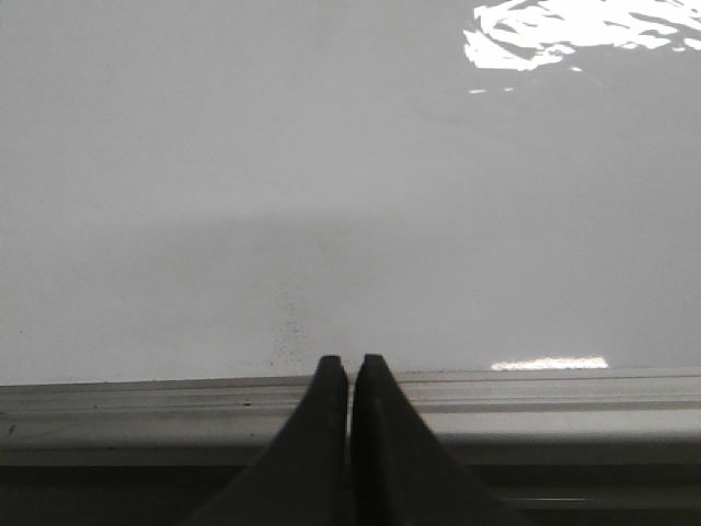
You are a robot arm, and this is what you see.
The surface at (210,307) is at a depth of 171 mm.
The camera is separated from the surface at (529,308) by 160 mm.
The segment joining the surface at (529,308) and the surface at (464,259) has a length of 23 mm.
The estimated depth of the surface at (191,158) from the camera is 178 mm.
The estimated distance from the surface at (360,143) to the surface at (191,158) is 56 mm.
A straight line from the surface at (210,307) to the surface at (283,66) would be 82 mm long.
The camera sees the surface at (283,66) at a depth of 179 mm.
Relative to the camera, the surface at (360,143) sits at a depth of 173 mm.
